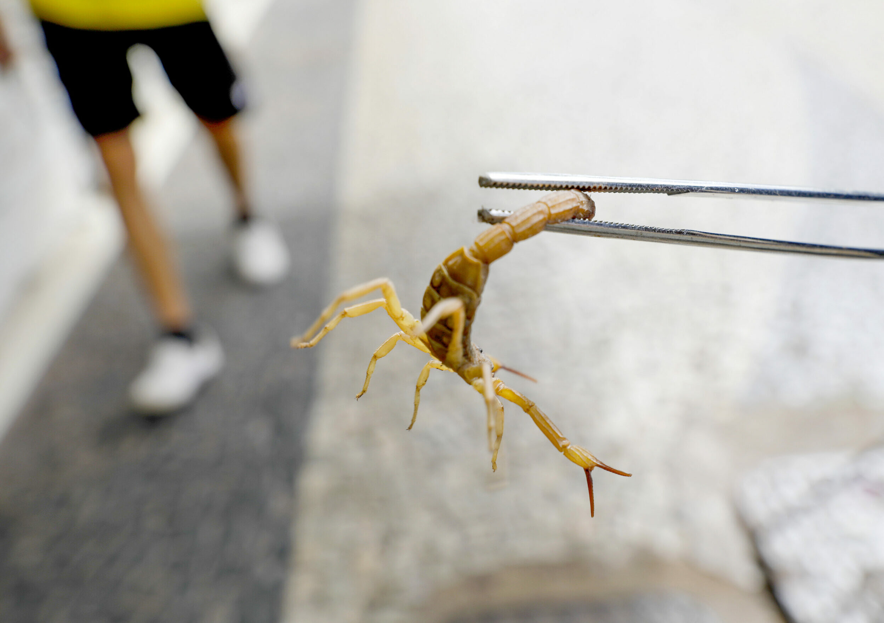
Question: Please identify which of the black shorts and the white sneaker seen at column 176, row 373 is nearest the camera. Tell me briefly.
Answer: Pretty sure it's the black shorts.

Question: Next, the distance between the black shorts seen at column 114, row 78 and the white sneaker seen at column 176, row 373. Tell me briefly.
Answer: About 0.62 m apart.

